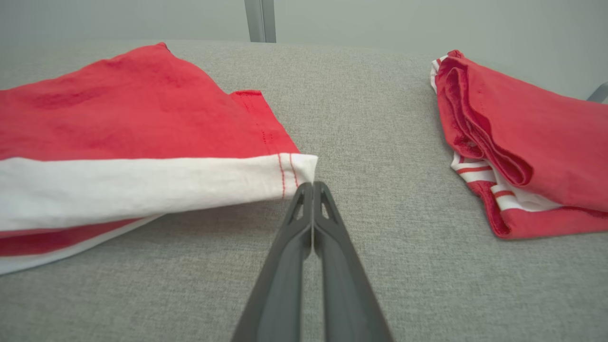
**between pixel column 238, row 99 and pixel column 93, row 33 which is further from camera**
pixel column 93, row 33

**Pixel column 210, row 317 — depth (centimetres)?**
11.6

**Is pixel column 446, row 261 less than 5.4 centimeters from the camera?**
no

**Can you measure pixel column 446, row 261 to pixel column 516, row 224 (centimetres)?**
4.8

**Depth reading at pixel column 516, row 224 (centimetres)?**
13.4

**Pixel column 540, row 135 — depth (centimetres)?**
16.4

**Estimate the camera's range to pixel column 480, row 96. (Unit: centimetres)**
18.6

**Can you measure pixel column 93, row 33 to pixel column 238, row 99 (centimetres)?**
80.4

